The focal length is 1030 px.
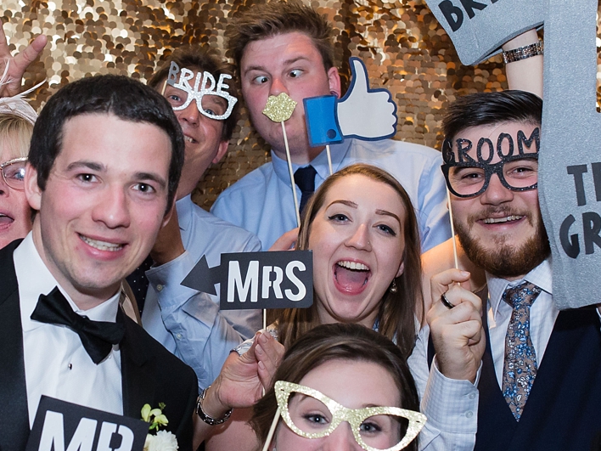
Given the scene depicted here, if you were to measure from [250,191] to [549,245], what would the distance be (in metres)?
1.33

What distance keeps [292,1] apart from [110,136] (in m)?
1.84

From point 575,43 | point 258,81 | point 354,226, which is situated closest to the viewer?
point 575,43

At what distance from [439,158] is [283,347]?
109cm

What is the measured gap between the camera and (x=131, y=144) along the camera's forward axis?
1.63 metres

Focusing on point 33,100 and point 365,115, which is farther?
point 33,100

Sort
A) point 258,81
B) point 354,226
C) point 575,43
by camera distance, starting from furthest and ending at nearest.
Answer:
point 258,81 > point 354,226 > point 575,43

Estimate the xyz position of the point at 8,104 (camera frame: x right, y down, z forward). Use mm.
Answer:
(-720, -301, 2487)

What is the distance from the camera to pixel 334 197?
242cm

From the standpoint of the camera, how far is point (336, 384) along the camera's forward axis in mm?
1815

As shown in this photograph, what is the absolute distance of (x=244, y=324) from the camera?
2670 mm

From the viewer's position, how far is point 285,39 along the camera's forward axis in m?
3.04

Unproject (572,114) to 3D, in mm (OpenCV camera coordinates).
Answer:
(498, -204, 1974)

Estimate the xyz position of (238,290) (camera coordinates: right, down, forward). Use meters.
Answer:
(-0.12, 0.13, 2.01)

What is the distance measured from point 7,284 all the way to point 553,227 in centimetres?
99

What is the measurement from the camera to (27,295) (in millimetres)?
1626

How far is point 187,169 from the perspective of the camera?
2962mm

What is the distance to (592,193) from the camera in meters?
1.94

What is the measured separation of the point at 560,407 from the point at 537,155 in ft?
1.71

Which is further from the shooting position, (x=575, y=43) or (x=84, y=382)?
(x=575, y=43)

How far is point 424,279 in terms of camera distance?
8.40 ft

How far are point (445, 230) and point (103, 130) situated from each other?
1501mm

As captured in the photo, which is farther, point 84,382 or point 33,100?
point 33,100
